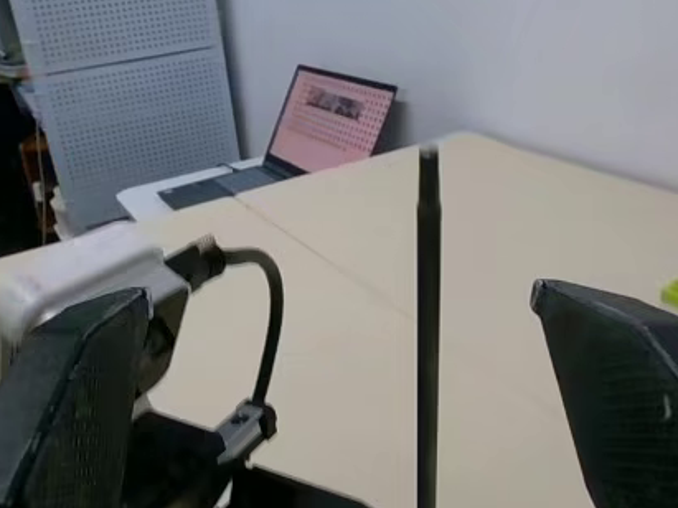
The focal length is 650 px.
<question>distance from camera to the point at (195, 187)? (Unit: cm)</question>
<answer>About 120.7 cm</answer>
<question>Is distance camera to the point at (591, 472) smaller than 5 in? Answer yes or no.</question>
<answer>Yes</answer>
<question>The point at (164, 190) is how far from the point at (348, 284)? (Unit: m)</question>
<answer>About 0.727 m</answer>
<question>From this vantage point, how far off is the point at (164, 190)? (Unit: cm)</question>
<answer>About 120.3 cm</answer>
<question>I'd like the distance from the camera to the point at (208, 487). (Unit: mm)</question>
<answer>About 173 mm</answer>
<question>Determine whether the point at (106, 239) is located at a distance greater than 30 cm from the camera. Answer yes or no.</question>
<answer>No</answer>
